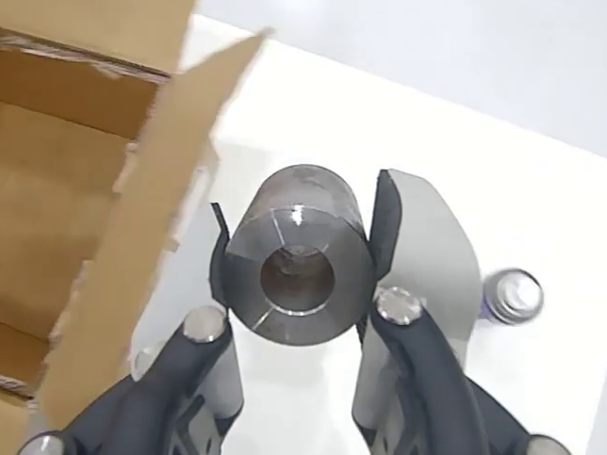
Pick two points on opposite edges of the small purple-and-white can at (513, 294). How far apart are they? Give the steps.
Actual size ~ 4.3 cm
Edge pixels: (510, 325), (516, 268)
Apparent size = sqrt((516 - 510)**2 + (325 - 268)**2) = 57 px
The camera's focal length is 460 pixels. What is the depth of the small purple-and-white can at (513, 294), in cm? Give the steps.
Distance from the camera = focal length * actual size / apparent size = 460 * 4.3 / 57 = 34.7 cm
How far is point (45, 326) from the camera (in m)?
0.424
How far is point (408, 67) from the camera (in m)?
1.221
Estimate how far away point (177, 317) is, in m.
0.091
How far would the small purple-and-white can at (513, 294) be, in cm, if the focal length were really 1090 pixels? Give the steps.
Distance from the camera = focal length * actual size / apparent size = 1090 * 4.3 / 57 = 82.2 cm
